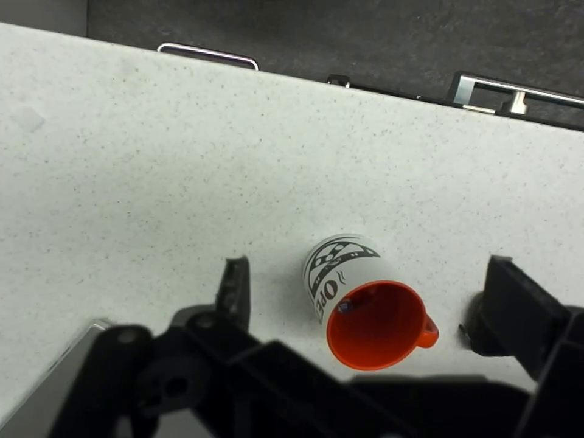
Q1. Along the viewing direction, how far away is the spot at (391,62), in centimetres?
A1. 117.3 centimetres

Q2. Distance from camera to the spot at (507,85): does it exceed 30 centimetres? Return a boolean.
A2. True

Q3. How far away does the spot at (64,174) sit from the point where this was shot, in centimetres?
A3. 36.0 centimetres

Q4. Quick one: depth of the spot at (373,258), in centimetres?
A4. 37.8 centimetres

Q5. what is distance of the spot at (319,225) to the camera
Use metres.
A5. 0.417 metres

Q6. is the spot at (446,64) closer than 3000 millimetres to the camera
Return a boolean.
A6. True

